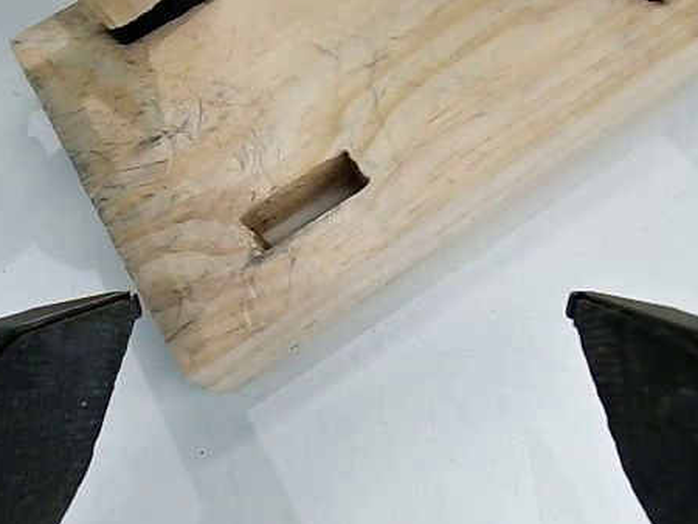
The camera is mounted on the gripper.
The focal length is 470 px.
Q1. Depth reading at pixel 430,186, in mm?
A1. About 126 millimetres.

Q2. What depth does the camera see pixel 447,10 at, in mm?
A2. About 145 millimetres.

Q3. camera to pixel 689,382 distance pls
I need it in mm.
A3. About 62 millimetres.

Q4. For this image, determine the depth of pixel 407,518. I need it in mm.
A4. About 123 millimetres.

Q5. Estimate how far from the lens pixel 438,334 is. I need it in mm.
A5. About 138 millimetres.

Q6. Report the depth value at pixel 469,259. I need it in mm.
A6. About 144 millimetres.

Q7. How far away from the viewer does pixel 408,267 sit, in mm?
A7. About 143 millimetres.

